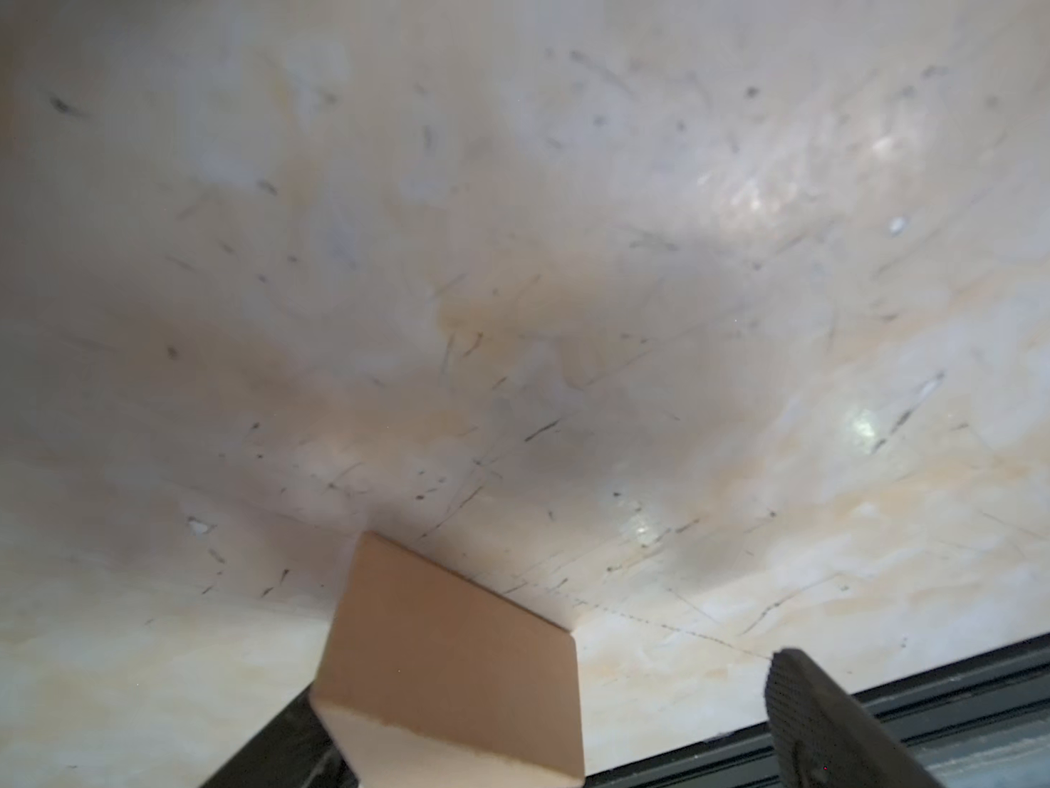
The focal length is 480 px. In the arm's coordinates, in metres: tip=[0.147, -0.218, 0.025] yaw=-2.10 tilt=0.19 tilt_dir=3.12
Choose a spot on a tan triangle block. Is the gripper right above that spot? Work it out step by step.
Tan triangle block: pixel (453, 667)
Going straight down, the gripper lands at: (559, 599)
Offset right in the picture ≈ -0.020 m
Offset up in the picture ≈ 0.009 m, ignoring height (the point only appears below the landing spot because of the viewpoint)
Picture right, in the arm's axes = (cos(yaw), sin(yaw)) = (cos(-2.10), sin(-2.10)) = (-0.505, -0.863)
Picture up, in the arm's axes = (-sin(yaw), cos(yaw)) = (0.863, -0.505)
Move = offset right × picture right + offset up × picture up = -0.020 × (-0.505, -0.863) + 0.009 × (0.863, -0.505) = (0.018, 0.013) m
Target = tip + move = (0.147, -0.218) + (0.018, 0.013) = (0.165, -0.205) m
Distance to move = √(0.018² + 0.013²) = 0.022 m
Lined up (within 0.02 m)? 0.022 ≥ 0.02, so no
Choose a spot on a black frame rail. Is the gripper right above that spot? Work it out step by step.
Black frame rail: pixel (990, 676)
Going straight down, the gripper lands at: (559, 599)
Offset right in the picture ≈ 0.133 m
Offset up in the picture ≈ -0.053 m
Picture right, in the arm's axes = (cos(yaw), sin(yaw)) = (cos(-2.10), sin(-2.10)) = (-0.505, -0.863)
Picture up, in the arm's axes = (-sin(yaw), cos(yaw)) = (0.863, -0.505)
Move = offset right × picture right + offset up × picture up = 0.133 × (-0.505, -0.863) + (-0.053) × (0.863, -0.505) = (-0.113, -0.088) m
Target = tip + move = (0.147, -0.218) + (-0.113, -0.088) = (0.034, -0.306) m
Distance to move = √((-0.113)² + (-0.088)²) = 0.143 m
Lined up (within 0.02 m)? 0.143 ≥ 0.02, so no
